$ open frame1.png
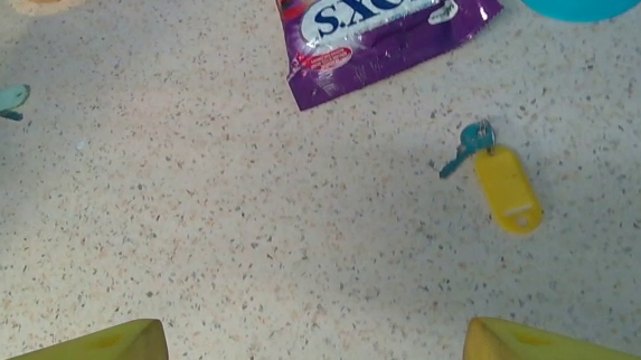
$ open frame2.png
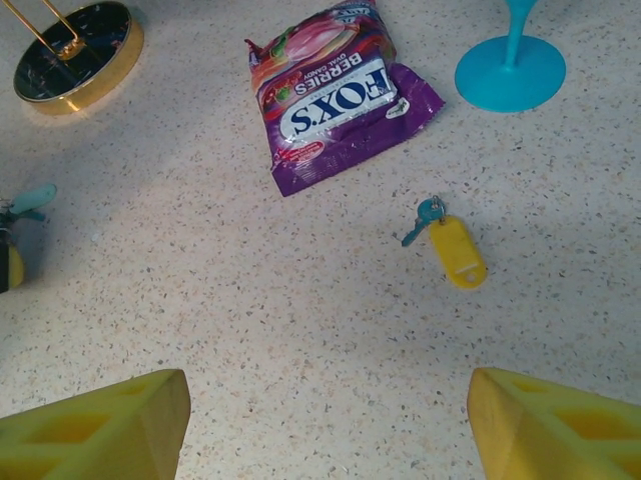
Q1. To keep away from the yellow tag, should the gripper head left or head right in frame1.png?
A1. Left

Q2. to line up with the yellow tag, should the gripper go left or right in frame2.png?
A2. Right

